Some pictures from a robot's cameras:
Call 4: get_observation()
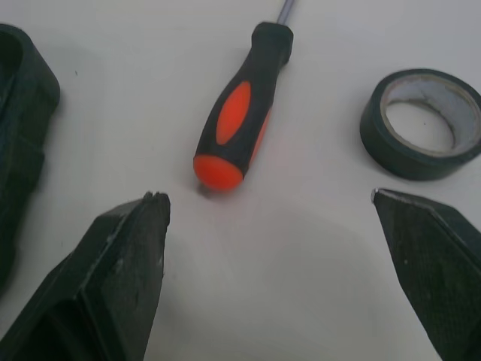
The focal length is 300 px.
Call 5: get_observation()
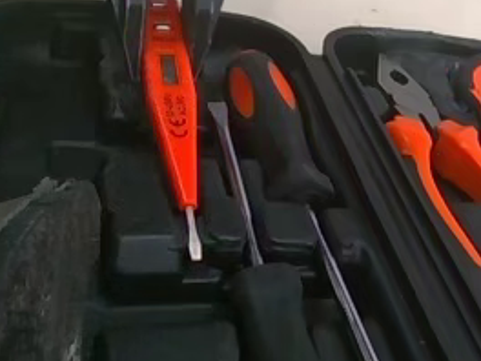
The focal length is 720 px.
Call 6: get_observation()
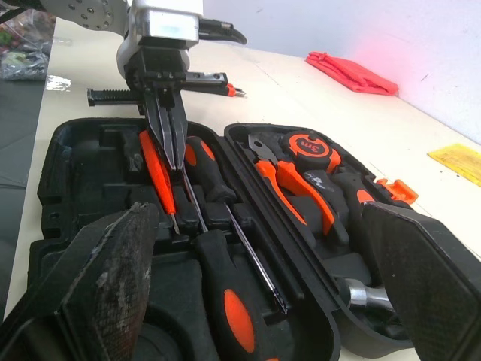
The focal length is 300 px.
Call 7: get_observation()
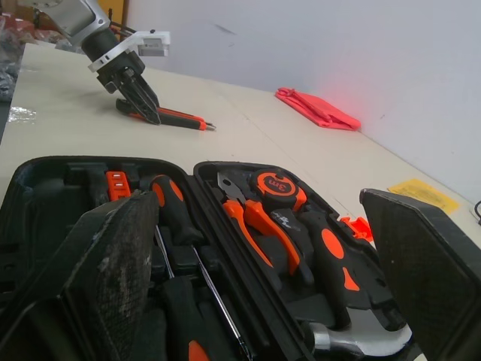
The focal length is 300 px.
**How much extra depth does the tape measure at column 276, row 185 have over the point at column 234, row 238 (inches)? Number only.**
3.7

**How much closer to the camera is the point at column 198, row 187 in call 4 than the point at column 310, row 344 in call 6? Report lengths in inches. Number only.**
1.1

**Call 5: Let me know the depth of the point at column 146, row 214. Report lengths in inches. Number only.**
9.2

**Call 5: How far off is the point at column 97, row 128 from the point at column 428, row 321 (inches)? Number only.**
5.5

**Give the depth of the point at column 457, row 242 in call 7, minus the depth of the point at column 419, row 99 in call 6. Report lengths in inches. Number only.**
-25.8

